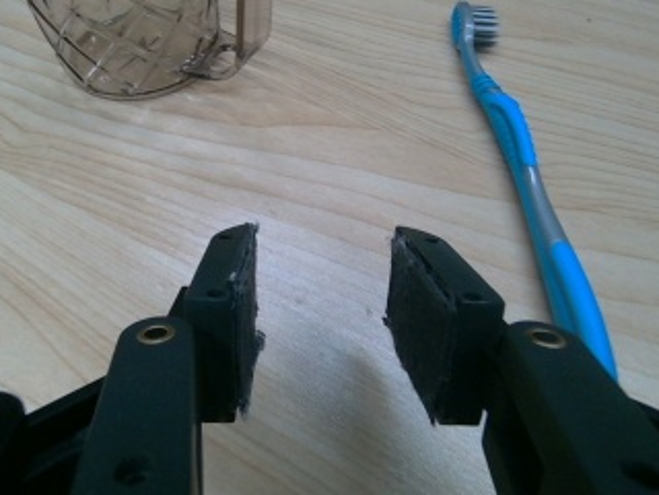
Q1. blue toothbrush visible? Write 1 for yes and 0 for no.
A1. 1

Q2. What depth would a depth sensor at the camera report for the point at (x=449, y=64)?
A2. 20.0 cm

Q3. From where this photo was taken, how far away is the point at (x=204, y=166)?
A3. 16.0 cm

